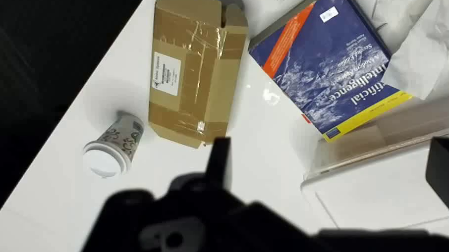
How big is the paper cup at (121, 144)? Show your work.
Physical size ~ 13.5 cm
Edge pixels: (92, 170), (143, 126)
Apparent size = sqrt((143 - 92)**2 + (170 - 126)**2) = 67 px
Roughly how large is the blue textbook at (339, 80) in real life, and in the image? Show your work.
Physical size ~ 24.4 cm
Edge pixels: (290, 10), (368, 120)
Apparent size = sqrt((368 - 290)**2 + (120 - 10)**2) = 135 px
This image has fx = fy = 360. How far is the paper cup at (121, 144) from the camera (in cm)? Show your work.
Depth = focal length * physical size / apparent size = 360 * 13.5 / 67 = 72.5 cm
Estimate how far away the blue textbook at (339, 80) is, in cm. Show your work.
Depth = focal length * physical size / apparent size = 360 * 24.4 / 135 = 65.1 cm
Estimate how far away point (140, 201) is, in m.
0.106
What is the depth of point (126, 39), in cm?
67.7
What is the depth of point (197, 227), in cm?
11.1
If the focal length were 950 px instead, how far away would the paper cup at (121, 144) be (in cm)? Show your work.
Depth = focal length * physical size / apparent size = 950 * 13.5 / 67 = 191.4 cm
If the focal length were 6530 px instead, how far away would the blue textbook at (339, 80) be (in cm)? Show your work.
Depth = focal length * physical size / apparent size = 6530 * 24.4 / 135 = 1180.2 cm
